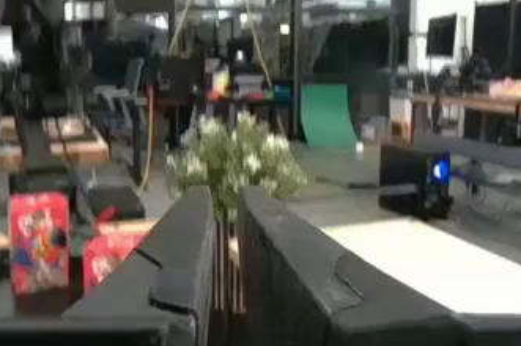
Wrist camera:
Question: Could you tell me the width of the red box at pixel (38, 209)? In centimeters, please. Leave out the unit.
Answer: 7.4

Question: How long would the red box at pixel (38, 209) be if I held it up to a ruler? In centimeters, please. Leave out the unit.
Answer: 12.9

Question: What's the depth to the red box at pixel (38, 209)? In centimeters, please. Leave out the unit.
Answer: 69.6

